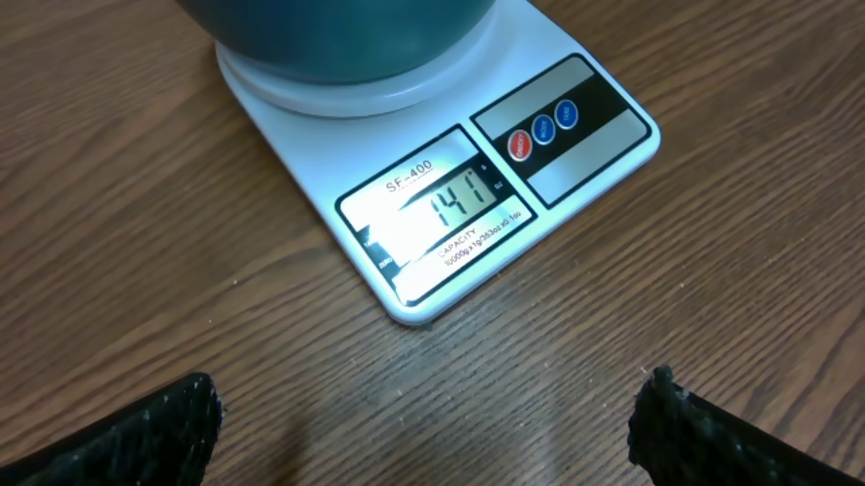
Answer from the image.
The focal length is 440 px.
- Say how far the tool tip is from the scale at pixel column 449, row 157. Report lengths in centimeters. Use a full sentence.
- From the fingertips, the distance to the scale at pixel column 449, row 157 comes to 12.1 cm.
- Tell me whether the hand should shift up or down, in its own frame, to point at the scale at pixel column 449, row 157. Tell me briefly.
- Move the gripper up.
